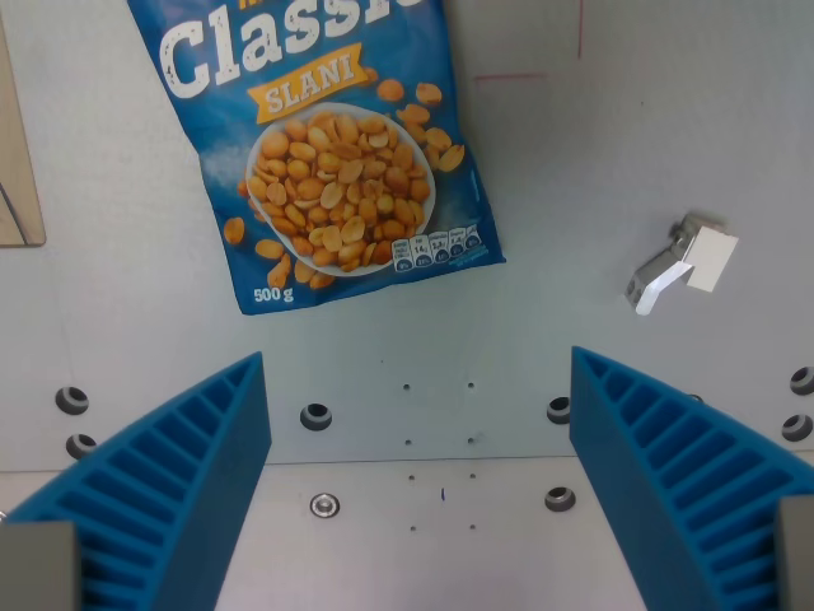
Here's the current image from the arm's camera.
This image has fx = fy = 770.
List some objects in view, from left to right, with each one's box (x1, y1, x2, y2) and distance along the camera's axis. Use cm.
wooden board: [0, 20, 46, 247]; 39.9 cm
blue peanut bag: [128, 0, 504, 314]; 35.4 cm
metal bracket: [626, 214, 738, 316]; 38.2 cm

